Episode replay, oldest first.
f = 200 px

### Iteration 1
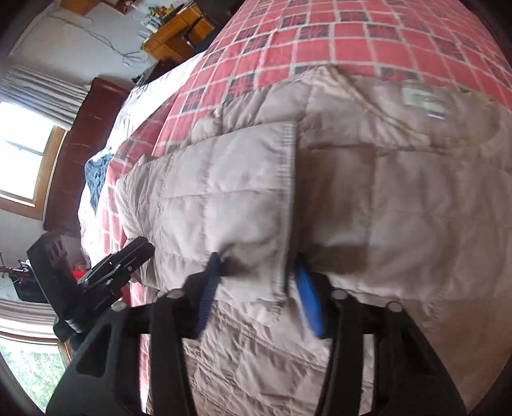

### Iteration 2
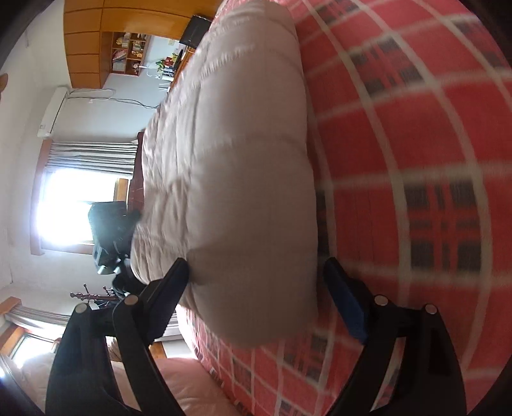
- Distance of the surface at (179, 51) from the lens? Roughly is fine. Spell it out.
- ninety-one inches
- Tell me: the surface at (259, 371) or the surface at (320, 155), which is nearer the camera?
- the surface at (320, 155)
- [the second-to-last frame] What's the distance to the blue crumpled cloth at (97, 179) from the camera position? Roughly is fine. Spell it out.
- fifty-three inches
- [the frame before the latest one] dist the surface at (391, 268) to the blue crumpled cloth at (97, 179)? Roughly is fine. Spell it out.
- eighty inches
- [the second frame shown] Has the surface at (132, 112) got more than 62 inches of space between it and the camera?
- yes
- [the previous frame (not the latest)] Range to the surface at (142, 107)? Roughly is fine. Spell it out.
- fifty inches
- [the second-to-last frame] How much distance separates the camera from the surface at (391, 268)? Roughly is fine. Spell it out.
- four inches
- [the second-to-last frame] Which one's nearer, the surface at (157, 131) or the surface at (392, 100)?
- the surface at (392, 100)
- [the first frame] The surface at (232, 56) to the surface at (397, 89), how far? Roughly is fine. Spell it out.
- ten inches
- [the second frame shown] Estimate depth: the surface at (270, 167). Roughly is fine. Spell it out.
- four inches
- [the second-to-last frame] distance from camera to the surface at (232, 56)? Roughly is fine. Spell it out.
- ten inches
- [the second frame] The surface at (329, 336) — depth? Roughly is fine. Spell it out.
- four inches
